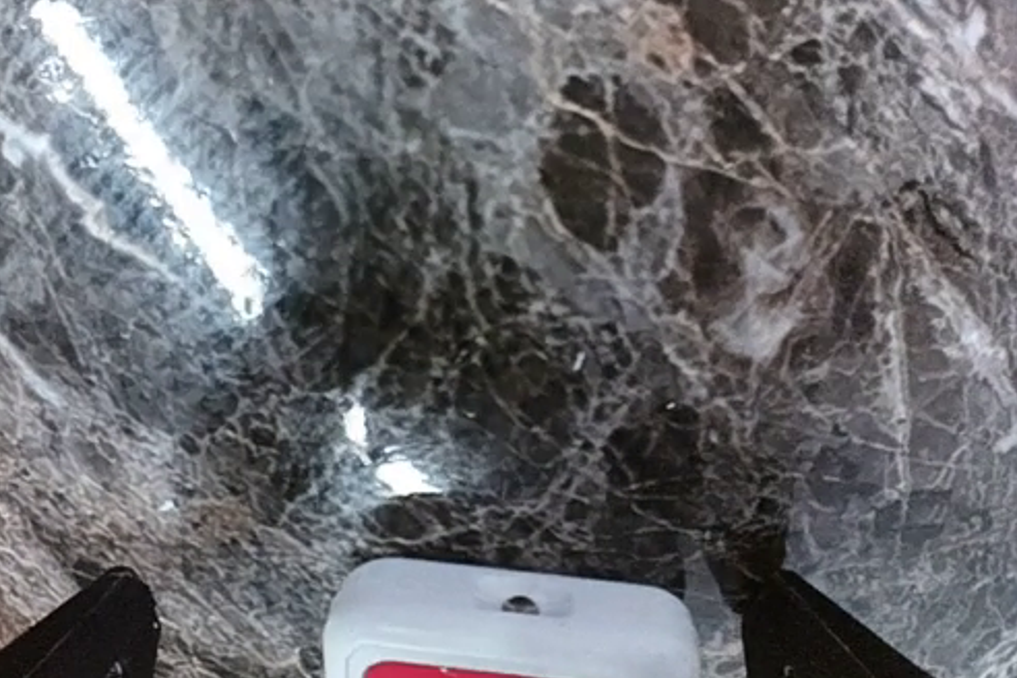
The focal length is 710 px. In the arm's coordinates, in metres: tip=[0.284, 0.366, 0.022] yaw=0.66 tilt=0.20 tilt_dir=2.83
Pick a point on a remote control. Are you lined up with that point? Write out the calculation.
Remote control: pixel (511, 660)
Going straight down, the gripper lands at: (454, 621)
Gap right in the image ≈ 0.009 m
Gap up in the image ≈ 0.003 m
Image right, in the arm's axes = (cos(yaw), sin(yaw)) = (cos(0.66), sin(0.66)) = (0.790, 0.613)
Image up, in the arm's axes = (-sin(yaw), cos(yaw)) = (-0.613, 0.790)
Move = gap right * image right + gap up * image up = 0.009 * (0.790, 0.613) + 0.003 * (-0.613, 0.790) = (0.005, 0.008) m
Goal = tip + move = (0.284, 0.366) + (0.005, 0.008) = (0.289, 0.374) m
Distance to move = sqrt(0.005^2 + 0.008^2) = 0.009 m
Lined up (within 0.02 m)? 0.009 < 0.02, so yes
